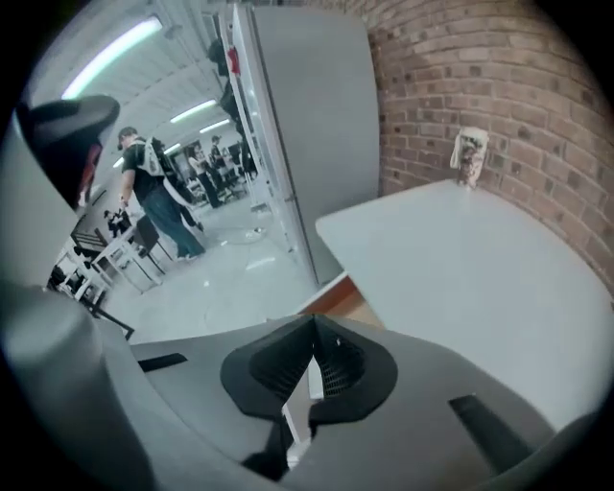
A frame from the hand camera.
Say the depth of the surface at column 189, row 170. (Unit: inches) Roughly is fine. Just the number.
117

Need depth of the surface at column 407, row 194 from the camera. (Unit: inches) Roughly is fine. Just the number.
13

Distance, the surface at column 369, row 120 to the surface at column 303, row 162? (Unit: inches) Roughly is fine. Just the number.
15

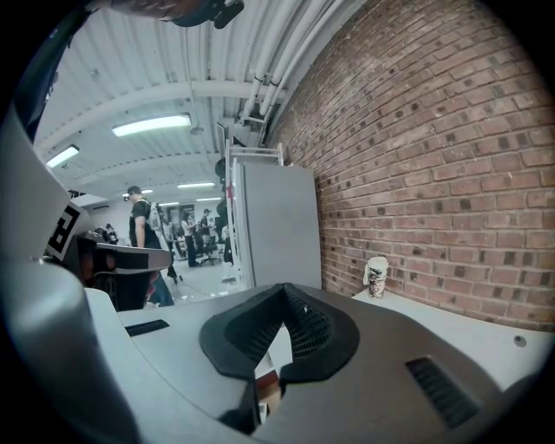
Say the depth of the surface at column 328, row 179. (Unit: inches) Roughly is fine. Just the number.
34

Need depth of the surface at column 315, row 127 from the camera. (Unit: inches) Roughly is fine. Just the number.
35

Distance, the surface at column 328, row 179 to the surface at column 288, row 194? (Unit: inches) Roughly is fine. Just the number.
12

